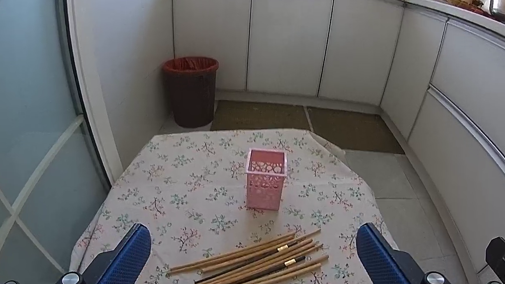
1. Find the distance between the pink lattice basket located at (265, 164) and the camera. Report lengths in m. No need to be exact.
0.52 m
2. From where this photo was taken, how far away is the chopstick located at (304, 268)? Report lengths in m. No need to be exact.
0.40 m
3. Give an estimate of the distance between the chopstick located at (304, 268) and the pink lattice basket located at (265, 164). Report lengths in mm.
223 mm
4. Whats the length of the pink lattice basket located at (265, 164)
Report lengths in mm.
120 mm
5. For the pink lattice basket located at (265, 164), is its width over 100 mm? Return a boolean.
False
